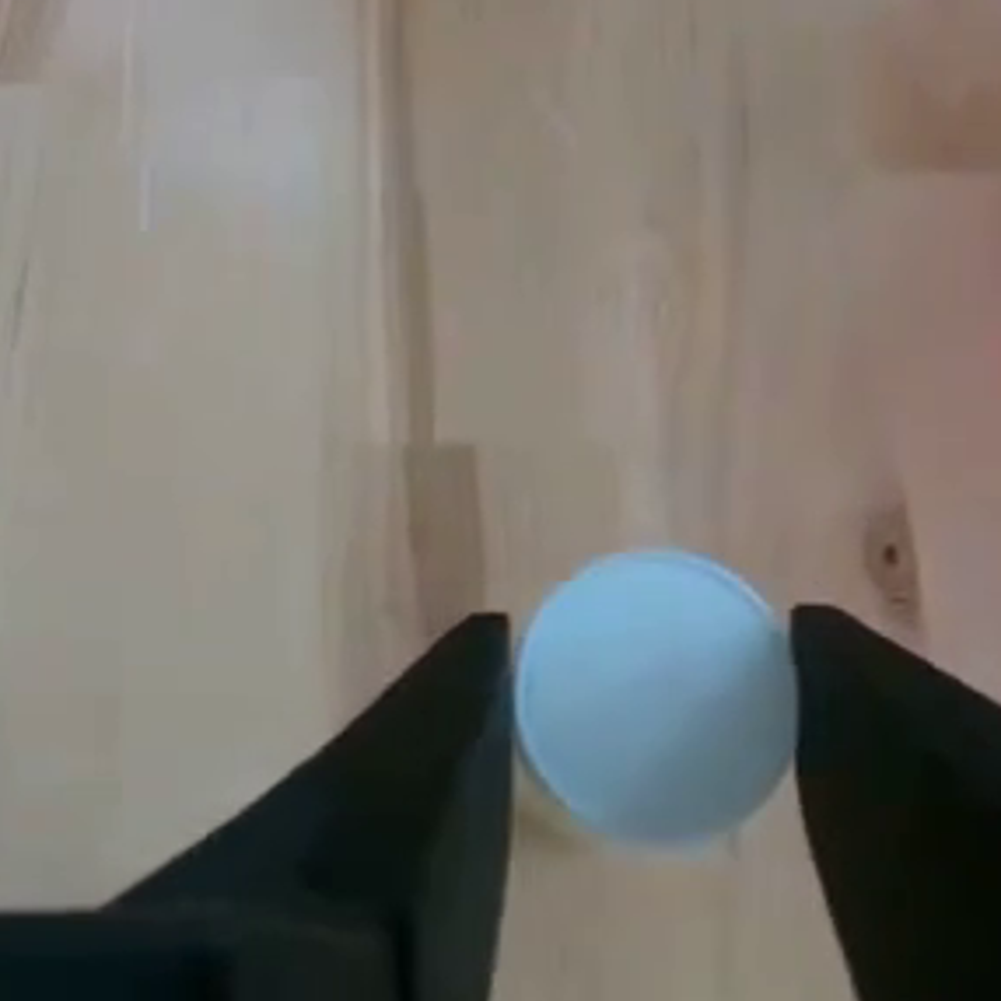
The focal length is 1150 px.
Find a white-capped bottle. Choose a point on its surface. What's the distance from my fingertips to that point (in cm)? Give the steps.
Where the fingertips would meet: at (676, 674), depth ≈ 10.9 cm
White-capped bottle: at (652, 698), depth ≈ 10.3 cm
Ahead = object depth − fingertip depth = 10.3 − 10.9 = -0.6 cm
Right of the fingertips ≈ -0.3 cm
Down from the fingertips ≈ 0.1 cm
Straight-line distance = √(ahead² + right² + down²) = √((-0.6)² + (-0.3)² + 0.1²) = 0.7 cm
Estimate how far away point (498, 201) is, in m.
0.188
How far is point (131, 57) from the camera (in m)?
0.190
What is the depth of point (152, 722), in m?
0.156
